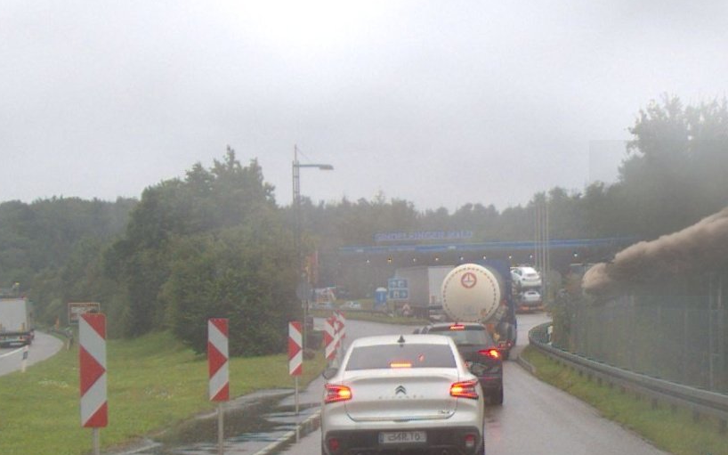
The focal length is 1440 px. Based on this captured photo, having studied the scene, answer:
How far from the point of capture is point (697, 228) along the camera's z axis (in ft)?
110

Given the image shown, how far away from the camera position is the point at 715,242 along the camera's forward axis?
33.6 metres

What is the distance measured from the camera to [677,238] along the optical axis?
33.6 m

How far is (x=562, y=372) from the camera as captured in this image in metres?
38.9

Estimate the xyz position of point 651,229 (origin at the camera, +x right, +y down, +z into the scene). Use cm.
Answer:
(678, 2, 3367)

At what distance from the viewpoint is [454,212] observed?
4995 centimetres

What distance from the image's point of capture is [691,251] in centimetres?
3364

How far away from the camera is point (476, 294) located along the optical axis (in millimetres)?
49615

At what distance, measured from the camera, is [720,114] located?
2162 inches

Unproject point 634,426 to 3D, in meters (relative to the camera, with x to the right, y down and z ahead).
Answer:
(4.31, 3.00, 22.45)

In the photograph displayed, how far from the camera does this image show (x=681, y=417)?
864 inches
